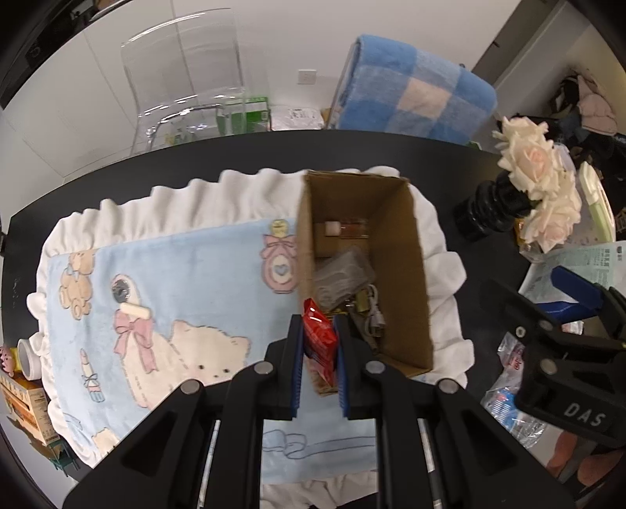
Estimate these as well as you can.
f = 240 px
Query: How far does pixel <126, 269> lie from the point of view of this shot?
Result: 29.4 cm.
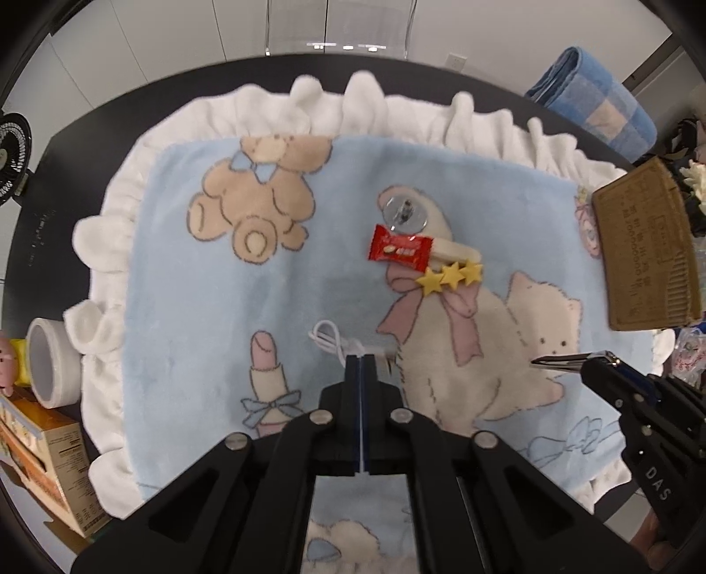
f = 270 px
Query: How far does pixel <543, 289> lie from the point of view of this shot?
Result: 23.1 cm.
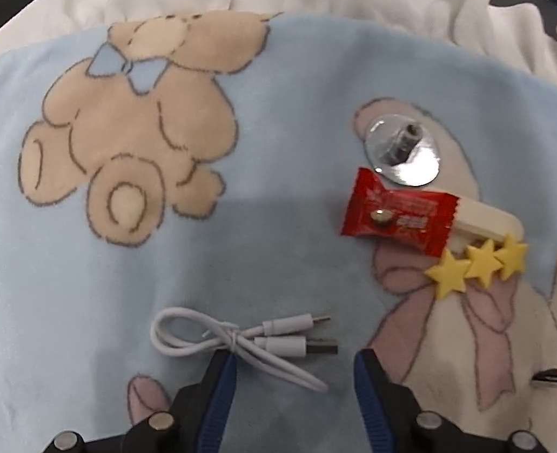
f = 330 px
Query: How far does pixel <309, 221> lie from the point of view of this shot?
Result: 13.5 cm.
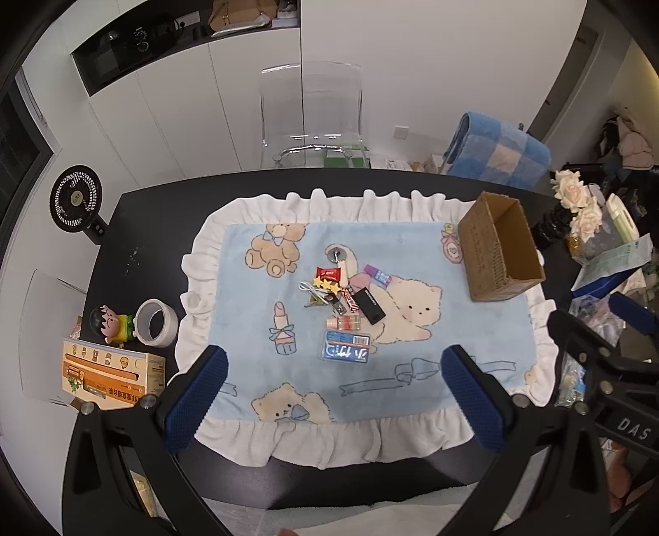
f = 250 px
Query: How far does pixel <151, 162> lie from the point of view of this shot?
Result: 125.3 cm.
